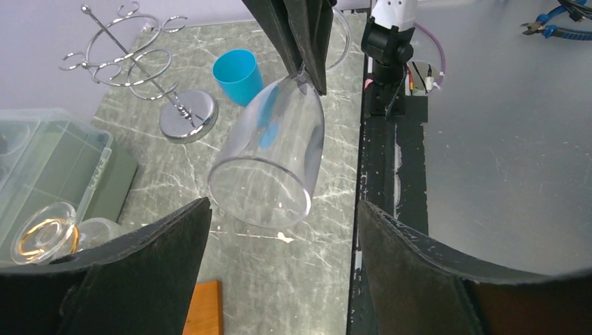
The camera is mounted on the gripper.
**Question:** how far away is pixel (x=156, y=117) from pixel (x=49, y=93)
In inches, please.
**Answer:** 9.4 in.

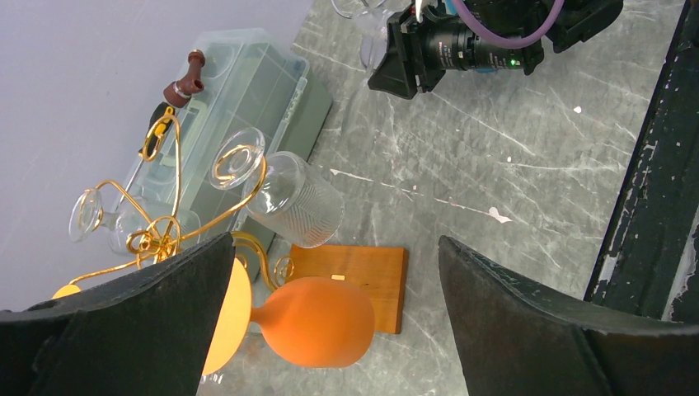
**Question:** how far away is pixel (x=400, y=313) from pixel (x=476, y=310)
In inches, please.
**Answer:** 16.4 in.

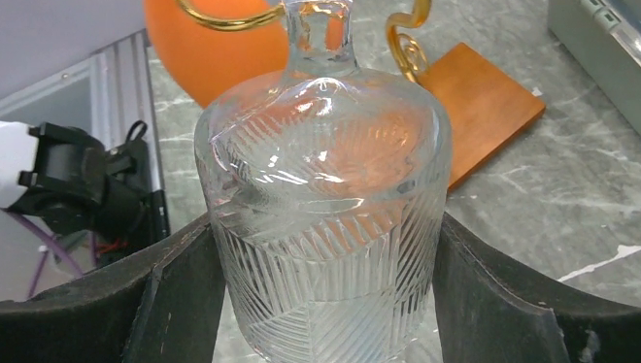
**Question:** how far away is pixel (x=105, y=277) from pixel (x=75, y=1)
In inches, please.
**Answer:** 24.9 in.

